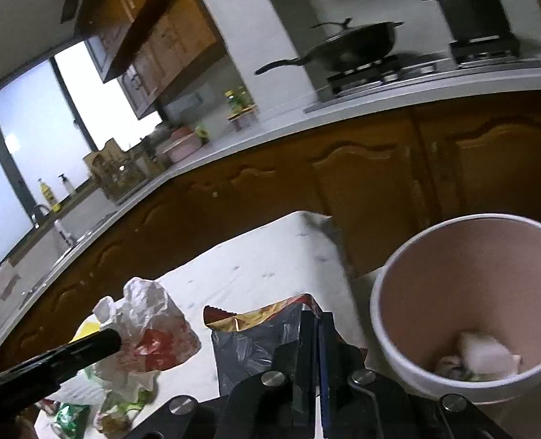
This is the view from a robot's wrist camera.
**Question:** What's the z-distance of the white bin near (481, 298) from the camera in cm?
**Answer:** 29.4

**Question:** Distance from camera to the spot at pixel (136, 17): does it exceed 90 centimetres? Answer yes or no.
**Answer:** yes

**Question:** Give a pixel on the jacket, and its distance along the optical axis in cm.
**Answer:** not in view

